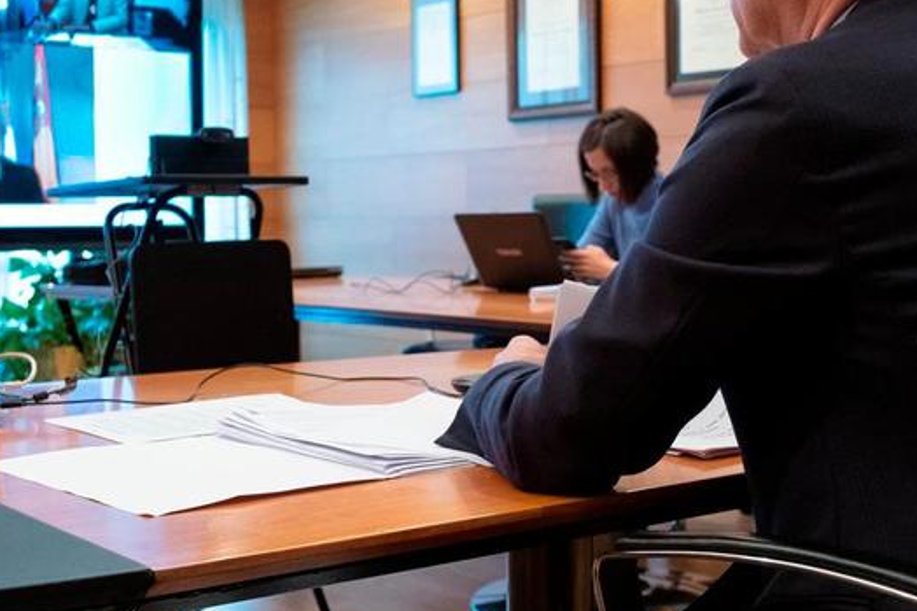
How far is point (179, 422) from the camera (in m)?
1.666
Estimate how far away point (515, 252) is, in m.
4.031
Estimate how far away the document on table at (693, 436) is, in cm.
146.3
